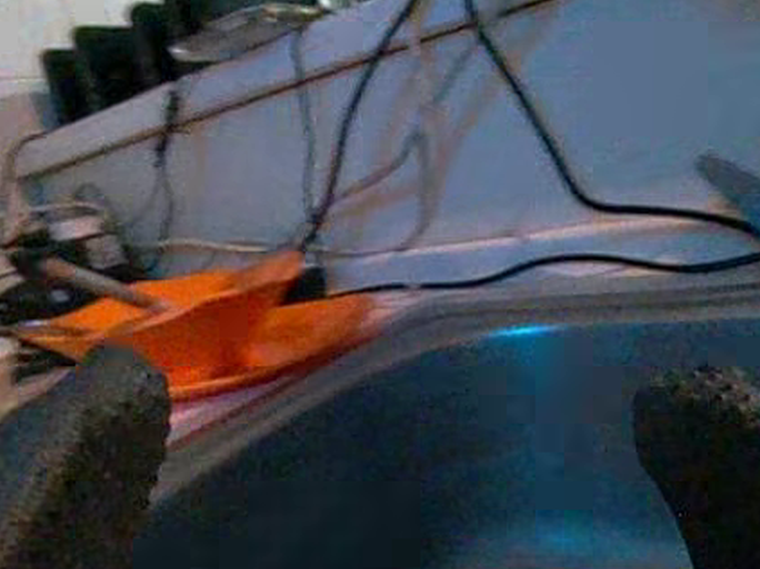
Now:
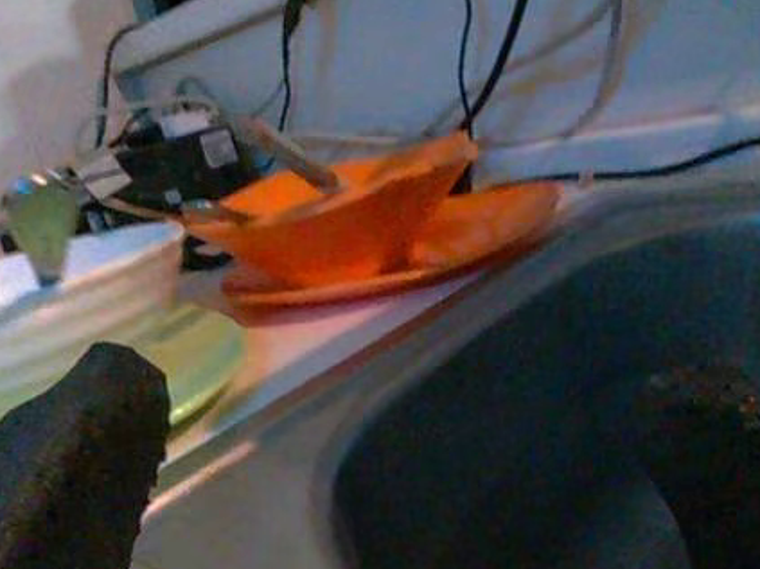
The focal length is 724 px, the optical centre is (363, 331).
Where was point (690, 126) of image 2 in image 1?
[493, 246]
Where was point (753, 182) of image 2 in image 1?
[530, 298]
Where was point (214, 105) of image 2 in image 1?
[106, 210]
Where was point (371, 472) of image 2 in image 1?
[140, 558]
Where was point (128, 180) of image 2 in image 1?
[20, 279]
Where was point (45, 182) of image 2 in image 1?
out of view
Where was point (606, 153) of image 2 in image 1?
[429, 267]
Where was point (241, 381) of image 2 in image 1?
hidden
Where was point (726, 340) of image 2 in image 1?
[505, 433]
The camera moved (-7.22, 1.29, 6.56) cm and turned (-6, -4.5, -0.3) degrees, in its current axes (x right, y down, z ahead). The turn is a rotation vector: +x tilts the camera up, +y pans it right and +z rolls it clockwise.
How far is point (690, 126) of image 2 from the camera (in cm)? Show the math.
In image 1: (493, 246)
Lens distortion: small
Without the rotation = (493, 246) rotated by (6, 4.5, 0.3) degrees = (556, 166)
Disparity in x = 556 - 690 = -134 px
Pixels from centre = 556 - 363 = 193 px
Depth = (focal length * move right - pixels from centre * move ahead) / disparity = (724 * (-7.22) - 193 * 6.56) / (-134) = (-5227.28 - 1266.08) / (-134) = -6493.36 / (-134) = 48.5 cm
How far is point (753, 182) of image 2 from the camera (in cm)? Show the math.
In image 1: (530, 298)
Lens distortion: small
Without the rotation = (530, 298) rotated by (6, 4.5, 0.3) degrees = (594, 221)
Disparity in x = 594 - 753 = -159 px
Pixels from centre = 594 - 363 = 231 px
Depth = (focal length * move right - pixels from centre * move ahead) / disparity = (724 * (-7.22) - 231 * 6.56) / (-159) = (-5227.28 - 1515.36) / (-159) = -6742.64 / (-159) = 42.4 cm
